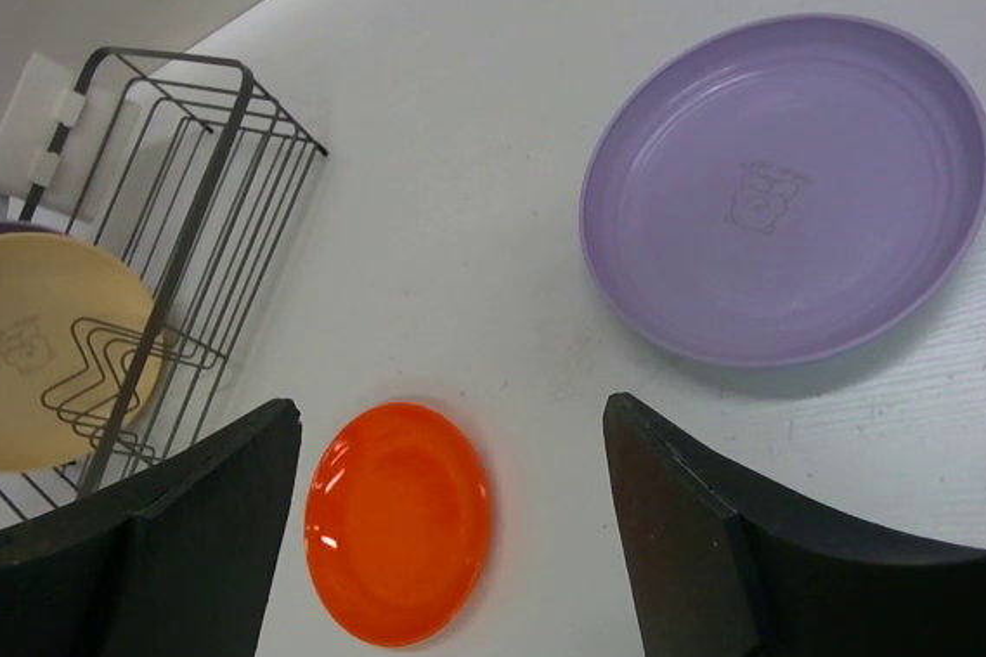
the purple plate at x=785, y=189 horizontal side vs hand = right
sensor-to-orange plate at x=395, y=505 distance (millimetres) = 451
gripper advance needed to reach the rack at x=203, y=186 (millimetres) = 295
sideways alignment to the rack at x=203, y=186 (millimetres; use signs: + is right) = -181
forward reach from the fingertips to the purple plate at x=785, y=189 (millimetres) = 205
the orange plate at x=395, y=505 offset left or right of the jaws (millimetres; positive means right) = -46
